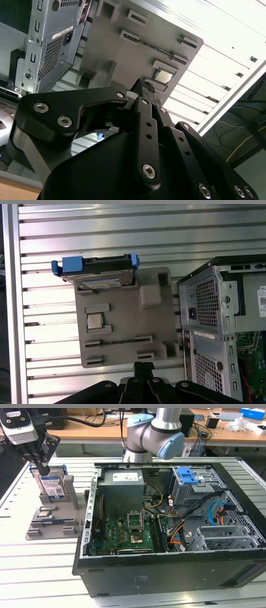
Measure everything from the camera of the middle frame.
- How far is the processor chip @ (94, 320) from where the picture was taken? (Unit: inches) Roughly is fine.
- 14 inches.
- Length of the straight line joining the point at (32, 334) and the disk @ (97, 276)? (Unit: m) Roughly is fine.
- 0.25 meters.
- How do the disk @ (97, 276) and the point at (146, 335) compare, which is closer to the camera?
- The disk @ (97, 276).
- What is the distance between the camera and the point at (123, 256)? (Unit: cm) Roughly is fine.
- 23 centimeters.
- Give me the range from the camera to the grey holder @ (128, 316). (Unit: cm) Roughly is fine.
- 37 centimeters.
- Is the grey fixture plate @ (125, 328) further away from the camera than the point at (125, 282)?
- Yes.
